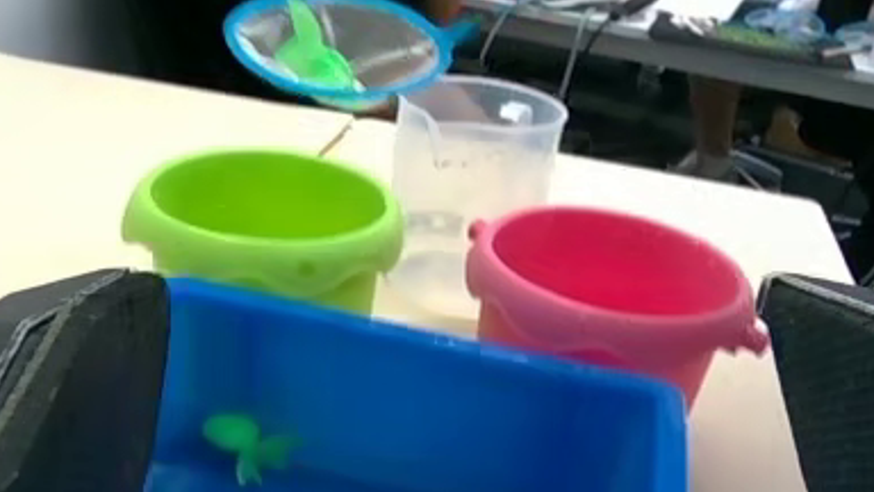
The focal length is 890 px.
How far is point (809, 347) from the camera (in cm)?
8.9
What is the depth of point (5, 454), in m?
0.060
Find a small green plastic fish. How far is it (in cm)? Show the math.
Location: (233, 431)
Edges: (202, 429), (281, 469)
Size in pixels = √((281 − 202)² + (469 − 429)²) = 89 px
True size ≈ 3.3 cm
Distance from the camera = focal length × true size ÷ size in pixels = 890 × 3.3 ÷ 89 = 33.0 cm
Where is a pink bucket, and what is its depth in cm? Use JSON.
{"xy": [602, 288], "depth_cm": 40.7}
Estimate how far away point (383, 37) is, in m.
0.464
